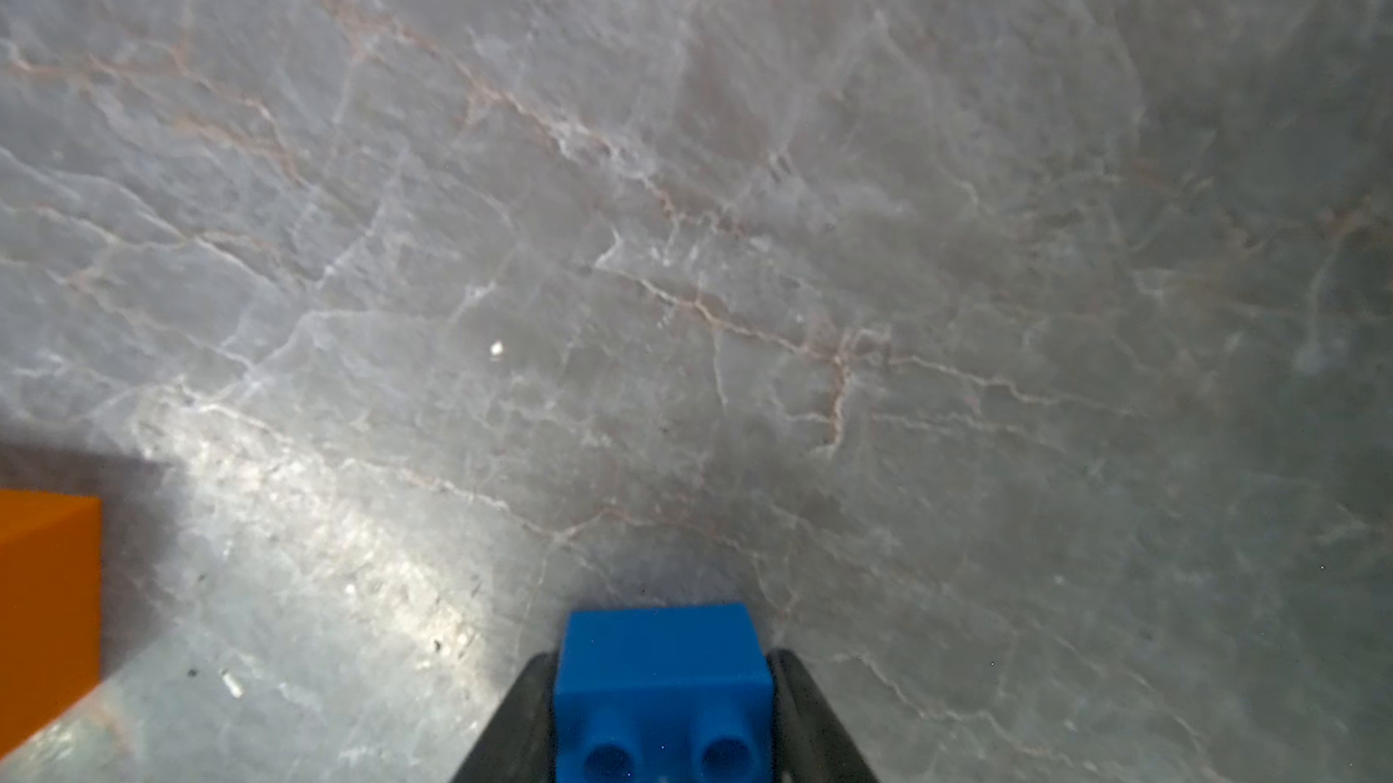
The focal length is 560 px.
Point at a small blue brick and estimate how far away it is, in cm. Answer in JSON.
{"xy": [663, 680], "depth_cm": 7.9}
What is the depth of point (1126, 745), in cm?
10.8
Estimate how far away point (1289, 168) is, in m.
0.095
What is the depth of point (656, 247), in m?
0.091
